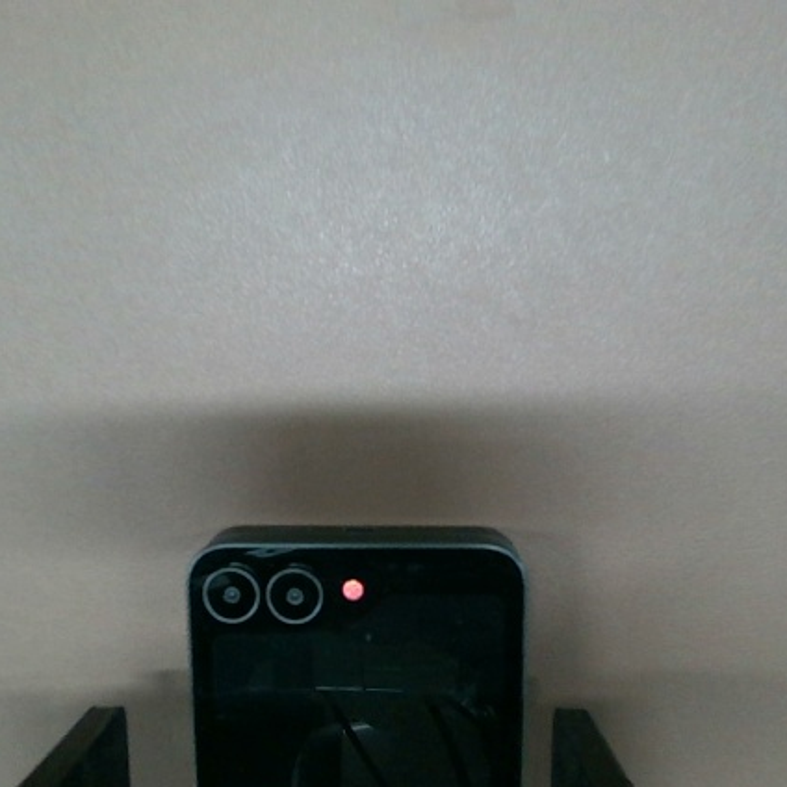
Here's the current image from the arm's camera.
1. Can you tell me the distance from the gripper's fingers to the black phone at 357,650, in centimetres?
3.3
